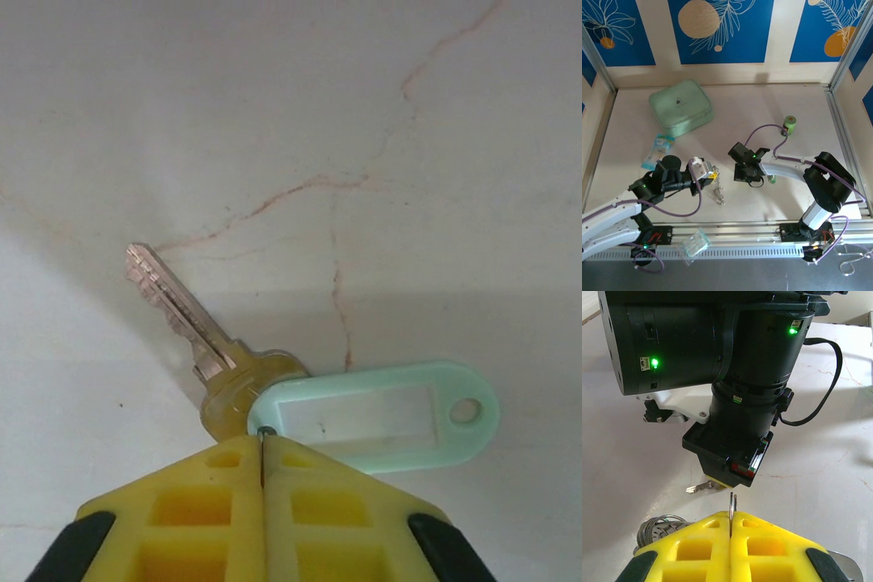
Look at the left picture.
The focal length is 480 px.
camera range to the key at (180, 316): 10 centimetres.
the key at (180, 316) up/down offset (gripper frame): Up by 2 centimetres.
the mint-green tag at (386, 414) depth value: 9 centimetres.
